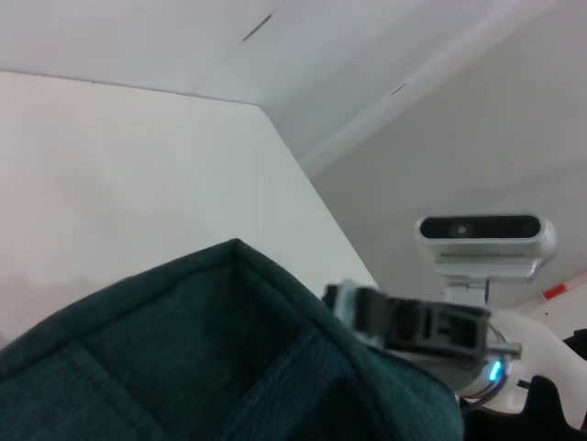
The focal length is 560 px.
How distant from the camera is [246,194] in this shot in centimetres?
68.1

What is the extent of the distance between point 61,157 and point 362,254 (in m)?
1.21

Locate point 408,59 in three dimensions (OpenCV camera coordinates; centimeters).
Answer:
(22.8, -30.9, 106.0)

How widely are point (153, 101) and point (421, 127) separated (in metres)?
0.97

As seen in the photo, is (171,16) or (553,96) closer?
(171,16)

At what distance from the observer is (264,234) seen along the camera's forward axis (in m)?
0.67

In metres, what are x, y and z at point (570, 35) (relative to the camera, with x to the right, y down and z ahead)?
(0.646, -0.428, 1.285)

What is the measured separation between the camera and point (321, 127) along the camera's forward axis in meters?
1.18

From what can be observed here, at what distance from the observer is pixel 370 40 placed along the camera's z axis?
0.86 meters

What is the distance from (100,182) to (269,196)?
28.2 centimetres

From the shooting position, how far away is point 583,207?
1395mm

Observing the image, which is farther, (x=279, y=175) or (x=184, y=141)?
(x=279, y=175)

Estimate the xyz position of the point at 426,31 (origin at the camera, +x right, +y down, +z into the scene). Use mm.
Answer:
(238, -329, 968)

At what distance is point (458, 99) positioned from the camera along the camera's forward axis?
139.8cm

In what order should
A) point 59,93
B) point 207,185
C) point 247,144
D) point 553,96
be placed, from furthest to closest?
point 553,96
point 247,144
point 207,185
point 59,93

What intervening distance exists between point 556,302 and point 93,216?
1.44m

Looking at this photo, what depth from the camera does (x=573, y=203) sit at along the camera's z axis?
140.1 cm

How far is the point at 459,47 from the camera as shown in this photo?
117.5 cm

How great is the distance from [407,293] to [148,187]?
1.18 m

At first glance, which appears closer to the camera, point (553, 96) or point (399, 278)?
point (553, 96)

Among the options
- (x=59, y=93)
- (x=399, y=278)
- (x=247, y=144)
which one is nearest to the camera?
(x=59, y=93)

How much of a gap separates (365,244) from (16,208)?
1260 millimetres

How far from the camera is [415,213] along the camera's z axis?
1516 millimetres
